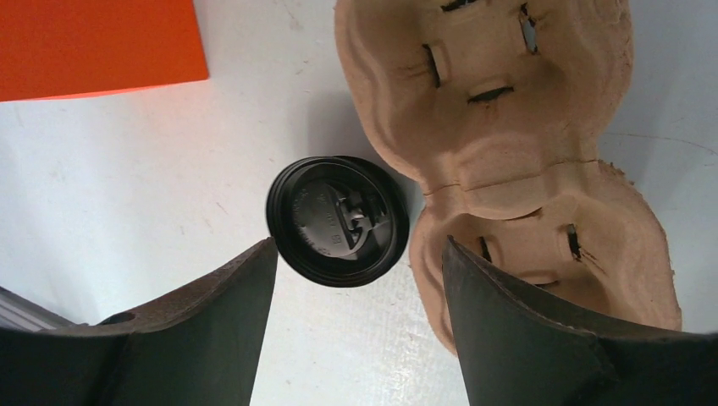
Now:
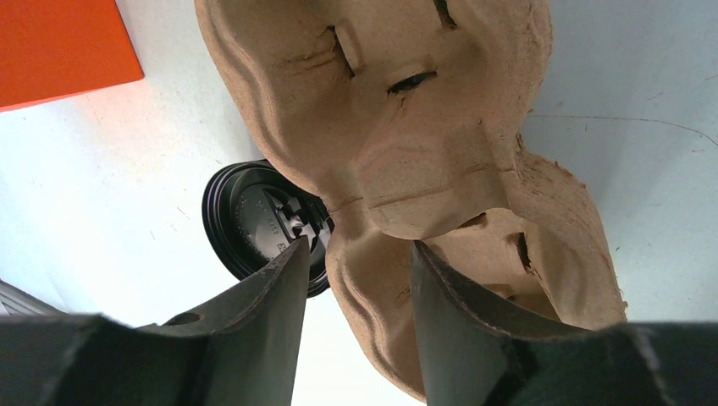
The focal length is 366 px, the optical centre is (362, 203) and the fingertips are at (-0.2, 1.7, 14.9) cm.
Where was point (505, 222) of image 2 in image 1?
[558, 215]
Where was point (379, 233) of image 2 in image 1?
[463, 215]
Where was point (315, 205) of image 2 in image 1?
[379, 199]
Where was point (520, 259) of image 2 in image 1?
[569, 246]
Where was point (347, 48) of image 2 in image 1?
[440, 63]
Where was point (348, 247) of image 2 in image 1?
[435, 227]
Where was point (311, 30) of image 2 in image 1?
[412, 45]
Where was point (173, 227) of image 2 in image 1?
[207, 222]
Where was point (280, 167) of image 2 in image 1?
[386, 154]
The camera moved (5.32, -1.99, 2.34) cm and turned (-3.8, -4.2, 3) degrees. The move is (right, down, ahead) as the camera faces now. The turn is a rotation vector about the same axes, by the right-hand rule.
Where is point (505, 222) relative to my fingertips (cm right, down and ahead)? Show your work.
Same point in image 1: (558, 215)
Lens distortion: small
Corrected for the turn = (558, 215) rotated by (3.8, 4.2, -3) degrees = (594, 179)
Disparity in x = 594 − 505 = 89 px
Pixels from centre = 594 − 362 = 232 px
Depth = (focal length × move right − pixels from centre × move ahead) / disparity = (366 × 5.32 − 232 × 2.34) / 89 = (1947.12 − 542.88) / 89 = 1404.24 / 89 = 15.8 cm
Right of the camera = (x − centre x) × depth / focal length = (505 − 362) × 15.8 / 366 = 6.2 cm
Down from the camera = (y − centre y) × depth / focal length = (222 − 203) × 15.8 / 366 = 0.8 cm
Offset = (right, down, depth) − fingertips = (6.2, 0.8, 15.8) − (-0.2, 1.7, 14.9) = (6.4, -0.9, 0.9) cm
If I closed now, would that point be between the fingertips? no
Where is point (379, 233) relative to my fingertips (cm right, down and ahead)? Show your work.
Same point in image 1: (463, 215)
Lens distortion: small
Corrected for the turn = (463, 215) rotated by (3.8, 4.2, -3) degrees = (492, 185)
Disparity in x = 492 − 379 = 113 px
Pixels from centre = 492 − 362 = 130 px
Depth = (focal length × move right − pixels from centre × move ahead) / disparity = (366 × 5.32 − 130 × 2.34) / 113 = (1947.12 − 304.2) / 113 = 1642.92 / 113 = 14.5 cm
Right of the camera = (x − centre x) × depth / focal length = (379 − 362) × 14.5 / 366 = 0.7 cm
Down from the camera = (y − centre y) × depth / focal length = (233 − 203) × 14.5 / 366 = 1.2 cm
Offset = (right, down, depth) − fingertips = (0.7, 1.2, 14.5) − (-0.2, 1.7, 14.9) = (0.9, -0.5, -0.4) cm
If I closed now, would that point be between the fingertips? yes
